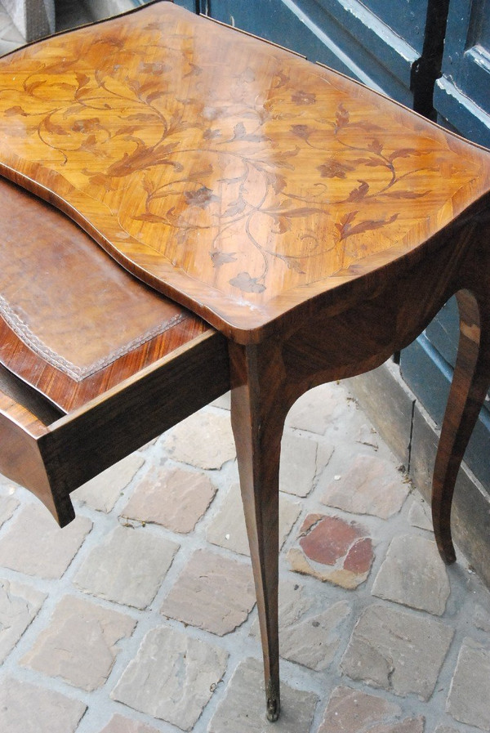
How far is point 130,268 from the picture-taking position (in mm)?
1009

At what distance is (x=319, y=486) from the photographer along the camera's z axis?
6.01ft

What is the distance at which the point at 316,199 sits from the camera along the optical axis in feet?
3.54

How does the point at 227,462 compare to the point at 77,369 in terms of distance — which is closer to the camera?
the point at 77,369

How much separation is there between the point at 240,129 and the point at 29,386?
1.74ft

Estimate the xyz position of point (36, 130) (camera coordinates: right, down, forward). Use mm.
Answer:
(-326, -369, 1261)

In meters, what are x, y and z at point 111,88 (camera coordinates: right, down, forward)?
(-0.23, -0.47, 1.36)

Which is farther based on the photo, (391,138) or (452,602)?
(452,602)

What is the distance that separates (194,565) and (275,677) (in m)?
0.37

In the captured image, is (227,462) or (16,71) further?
(227,462)

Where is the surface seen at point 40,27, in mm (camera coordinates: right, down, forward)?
(-800, -1326, 3152)

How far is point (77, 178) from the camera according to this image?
44.9 inches

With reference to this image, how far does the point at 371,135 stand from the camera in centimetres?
120

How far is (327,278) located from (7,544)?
1.12 meters

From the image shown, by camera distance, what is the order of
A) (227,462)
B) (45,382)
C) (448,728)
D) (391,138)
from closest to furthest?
(45,382) → (391,138) → (448,728) → (227,462)

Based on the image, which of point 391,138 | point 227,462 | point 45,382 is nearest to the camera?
point 45,382

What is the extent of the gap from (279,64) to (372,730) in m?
1.16

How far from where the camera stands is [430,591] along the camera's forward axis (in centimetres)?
161

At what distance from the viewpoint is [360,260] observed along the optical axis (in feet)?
3.21

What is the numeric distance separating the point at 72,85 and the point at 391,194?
2.07 feet

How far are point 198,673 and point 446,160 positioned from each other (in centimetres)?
101

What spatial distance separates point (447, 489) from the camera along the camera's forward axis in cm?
154

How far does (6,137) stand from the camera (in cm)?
125
